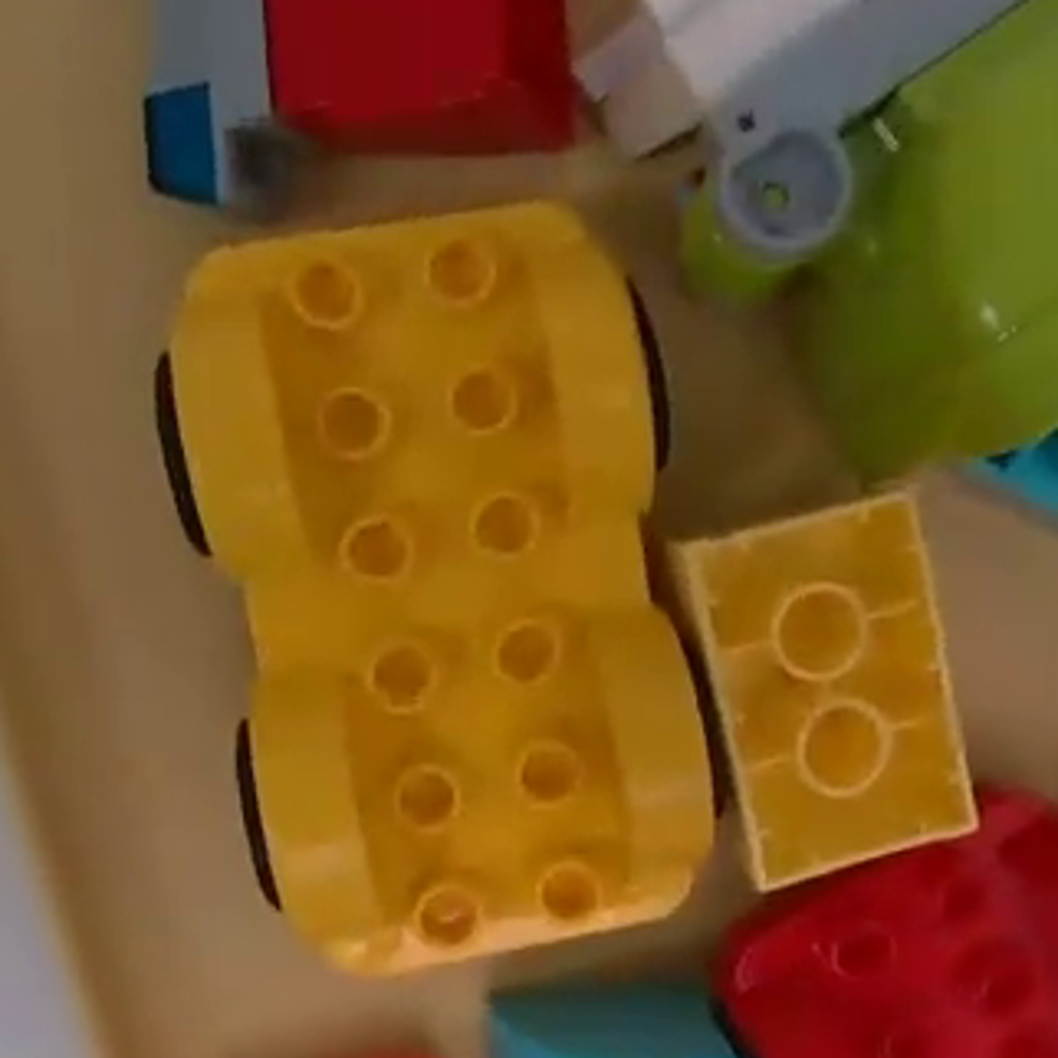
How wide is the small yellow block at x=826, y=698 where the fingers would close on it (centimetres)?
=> 3 cm.
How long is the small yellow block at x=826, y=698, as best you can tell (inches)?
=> 2 in.
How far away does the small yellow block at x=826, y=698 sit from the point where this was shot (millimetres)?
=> 170 mm.
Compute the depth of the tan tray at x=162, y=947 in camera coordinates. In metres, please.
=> 0.19 m.
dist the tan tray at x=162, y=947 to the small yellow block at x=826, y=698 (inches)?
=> 4 in.
